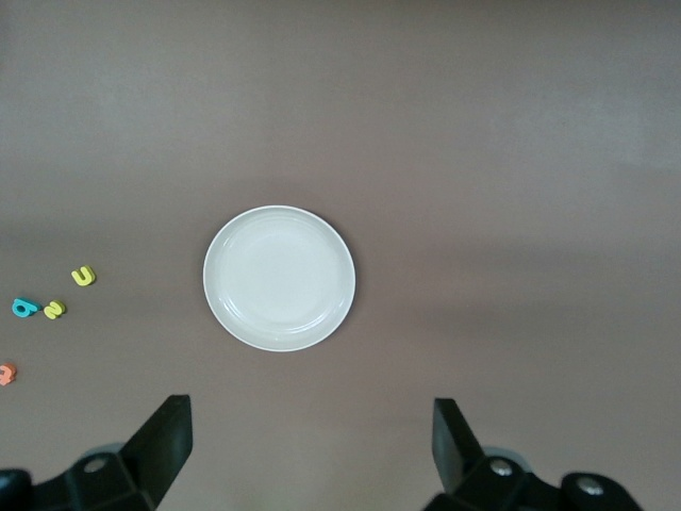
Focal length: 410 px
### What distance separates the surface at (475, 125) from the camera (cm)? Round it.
52 centimetres

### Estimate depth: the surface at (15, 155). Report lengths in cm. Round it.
53 centimetres

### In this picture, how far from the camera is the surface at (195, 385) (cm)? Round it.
60 centimetres

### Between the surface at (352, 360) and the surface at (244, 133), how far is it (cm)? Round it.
34 centimetres

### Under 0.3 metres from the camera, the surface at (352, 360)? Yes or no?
no

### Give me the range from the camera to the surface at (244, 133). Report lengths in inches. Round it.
21 inches

